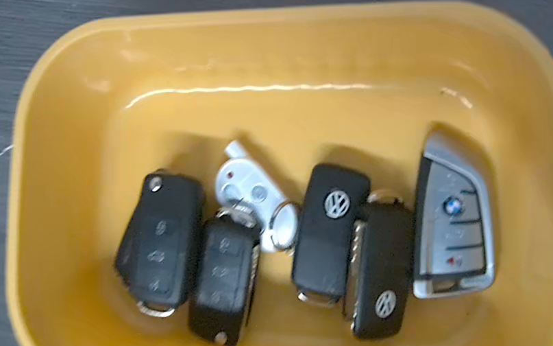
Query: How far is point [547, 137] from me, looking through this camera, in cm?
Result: 18.7 centimeters.
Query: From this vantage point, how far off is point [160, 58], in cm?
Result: 24.6 centimeters.
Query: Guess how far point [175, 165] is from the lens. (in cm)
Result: 27.2 centimeters.
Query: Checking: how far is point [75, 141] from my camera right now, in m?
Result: 0.250 meters.
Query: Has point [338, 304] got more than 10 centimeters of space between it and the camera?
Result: Yep.
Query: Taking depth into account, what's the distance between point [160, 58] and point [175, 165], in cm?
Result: 5.9 centimeters.
